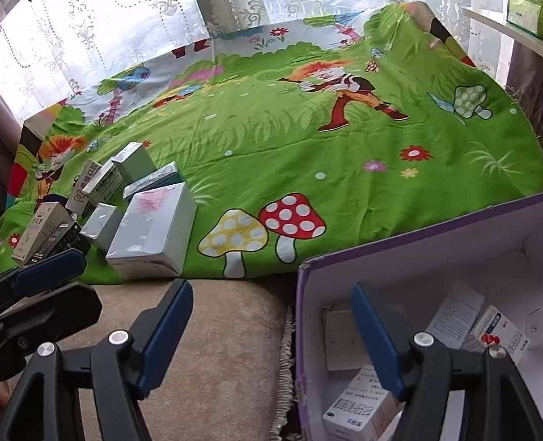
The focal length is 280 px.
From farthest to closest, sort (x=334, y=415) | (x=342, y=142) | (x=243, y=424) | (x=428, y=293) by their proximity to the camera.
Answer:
(x=342, y=142), (x=428, y=293), (x=334, y=415), (x=243, y=424)

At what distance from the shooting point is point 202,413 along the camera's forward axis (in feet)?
0.390

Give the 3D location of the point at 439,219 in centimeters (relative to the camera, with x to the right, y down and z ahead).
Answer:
(14.1, 0.0, 20.0)

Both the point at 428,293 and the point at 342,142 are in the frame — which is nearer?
the point at 428,293

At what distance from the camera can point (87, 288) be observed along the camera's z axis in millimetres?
90

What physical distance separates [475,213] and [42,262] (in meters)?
0.327

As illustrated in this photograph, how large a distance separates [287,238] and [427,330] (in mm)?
158

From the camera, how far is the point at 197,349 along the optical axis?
0.152 metres

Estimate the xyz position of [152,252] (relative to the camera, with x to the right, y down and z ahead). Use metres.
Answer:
(-0.095, 0.026, 0.205)

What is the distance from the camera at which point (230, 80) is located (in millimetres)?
505

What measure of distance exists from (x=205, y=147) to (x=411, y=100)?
0.935 feet

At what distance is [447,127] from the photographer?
253mm

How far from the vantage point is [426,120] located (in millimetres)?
280

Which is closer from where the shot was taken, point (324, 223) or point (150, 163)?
point (324, 223)

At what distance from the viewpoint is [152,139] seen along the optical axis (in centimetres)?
41.6

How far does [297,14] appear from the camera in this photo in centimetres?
55.6

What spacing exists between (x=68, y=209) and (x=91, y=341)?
273 millimetres

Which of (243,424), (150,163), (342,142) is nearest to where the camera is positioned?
(243,424)

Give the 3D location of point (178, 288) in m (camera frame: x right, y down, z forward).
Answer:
(-0.038, 0.028, 0.106)

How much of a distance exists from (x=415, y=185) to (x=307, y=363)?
0.583 ft

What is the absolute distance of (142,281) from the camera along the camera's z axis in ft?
0.759

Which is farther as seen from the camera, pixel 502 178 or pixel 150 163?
pixel 150 163

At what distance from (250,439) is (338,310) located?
178 mm
